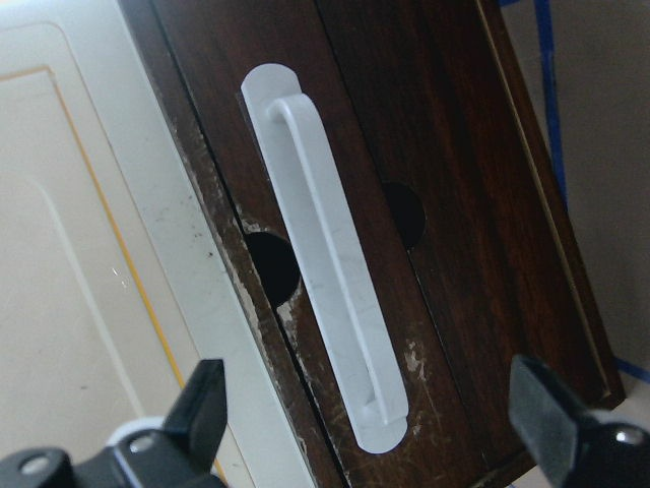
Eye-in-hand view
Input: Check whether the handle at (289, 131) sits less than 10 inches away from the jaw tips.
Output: Yes.
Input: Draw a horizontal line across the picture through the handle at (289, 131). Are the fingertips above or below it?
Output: Below.
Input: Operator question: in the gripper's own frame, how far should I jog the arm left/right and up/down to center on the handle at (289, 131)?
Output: Left by 1.3 inches, up by 3.0 inches.
